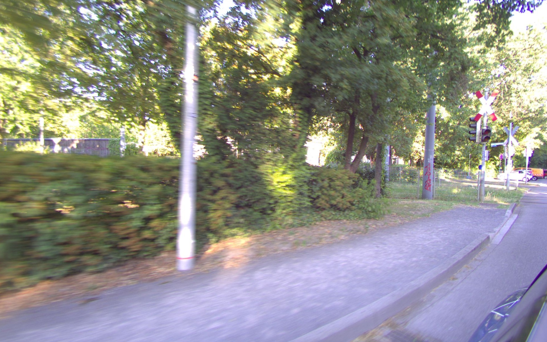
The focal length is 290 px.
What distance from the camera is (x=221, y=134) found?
16.3ft

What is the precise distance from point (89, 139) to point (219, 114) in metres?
27.7

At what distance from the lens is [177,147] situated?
4.94 metres

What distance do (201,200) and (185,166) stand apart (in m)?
0.74

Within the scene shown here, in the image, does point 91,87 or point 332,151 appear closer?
point 91,87

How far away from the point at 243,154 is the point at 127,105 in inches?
204

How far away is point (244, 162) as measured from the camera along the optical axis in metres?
4.76

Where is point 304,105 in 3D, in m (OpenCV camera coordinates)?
(0.63, -1.28, 5.88)

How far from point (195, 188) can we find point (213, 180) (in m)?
0.29

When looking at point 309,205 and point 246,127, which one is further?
point 309,205

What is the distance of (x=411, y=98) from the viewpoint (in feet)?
33.2

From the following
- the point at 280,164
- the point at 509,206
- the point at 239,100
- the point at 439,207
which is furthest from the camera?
the point at 509,206

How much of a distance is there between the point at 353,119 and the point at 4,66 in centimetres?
725

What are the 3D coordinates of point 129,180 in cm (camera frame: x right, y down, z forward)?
(-163, 11, 323)

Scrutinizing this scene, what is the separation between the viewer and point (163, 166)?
3658 mm

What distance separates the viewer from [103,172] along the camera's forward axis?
3.15m

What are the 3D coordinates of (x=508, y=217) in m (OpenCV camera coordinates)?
(7.15, 1.35, 8.90)

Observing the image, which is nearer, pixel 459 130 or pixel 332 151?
pixel 459 130

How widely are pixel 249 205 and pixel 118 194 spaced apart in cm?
251

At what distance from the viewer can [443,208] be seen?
9113mm

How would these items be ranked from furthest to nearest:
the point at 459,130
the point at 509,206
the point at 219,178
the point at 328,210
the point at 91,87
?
the point at 459,130
the point at 509,206
the point at 91,87
the point at 328,210
the point at 219,178

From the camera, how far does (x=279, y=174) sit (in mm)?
5300

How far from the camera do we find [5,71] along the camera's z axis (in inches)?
183
